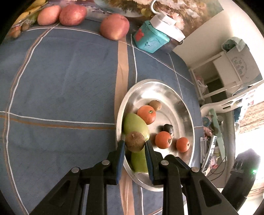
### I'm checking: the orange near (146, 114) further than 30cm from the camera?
no

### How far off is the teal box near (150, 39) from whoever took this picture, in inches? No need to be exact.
approximately 9in

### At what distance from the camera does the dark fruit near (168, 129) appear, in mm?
approximately 213mm

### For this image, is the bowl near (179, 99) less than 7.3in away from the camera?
no

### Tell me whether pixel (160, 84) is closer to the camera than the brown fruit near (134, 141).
no

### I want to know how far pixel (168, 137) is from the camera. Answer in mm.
approximately 186mm

